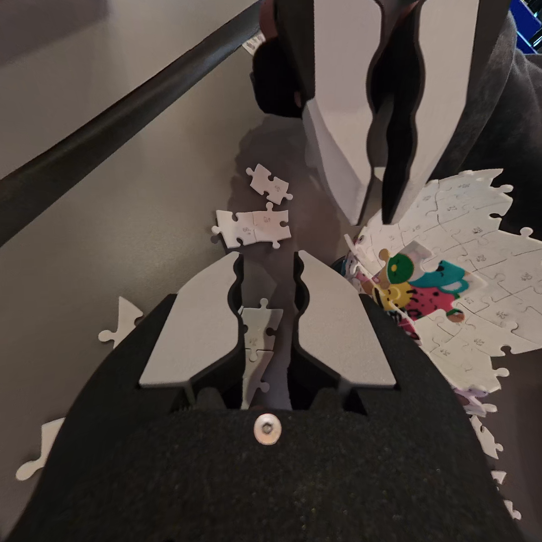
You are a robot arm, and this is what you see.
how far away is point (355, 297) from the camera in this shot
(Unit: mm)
92 mm.
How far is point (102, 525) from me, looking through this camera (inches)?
1.5 in.
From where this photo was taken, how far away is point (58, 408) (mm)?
103 mm.
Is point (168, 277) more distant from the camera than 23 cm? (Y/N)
N.
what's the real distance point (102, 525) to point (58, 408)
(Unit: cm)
9.8 cm.
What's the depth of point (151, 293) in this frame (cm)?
13.2 cm.
